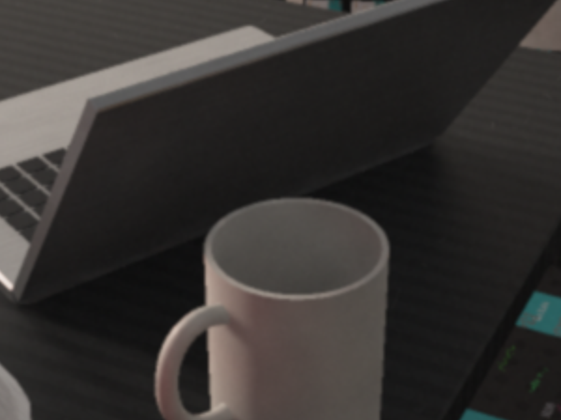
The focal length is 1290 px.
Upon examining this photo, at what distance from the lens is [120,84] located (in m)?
0.941

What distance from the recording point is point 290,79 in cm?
64.6

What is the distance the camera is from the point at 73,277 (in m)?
0.734

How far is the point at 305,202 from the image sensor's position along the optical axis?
624 millimetres

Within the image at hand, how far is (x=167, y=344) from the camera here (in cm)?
56.7

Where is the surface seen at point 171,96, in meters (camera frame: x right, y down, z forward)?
(-0.049, -0.051, 0.585)

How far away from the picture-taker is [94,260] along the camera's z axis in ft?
2.388

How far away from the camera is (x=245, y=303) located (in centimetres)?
56.4

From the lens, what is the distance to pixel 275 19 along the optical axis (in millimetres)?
1071

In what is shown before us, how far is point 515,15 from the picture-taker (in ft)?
2.452
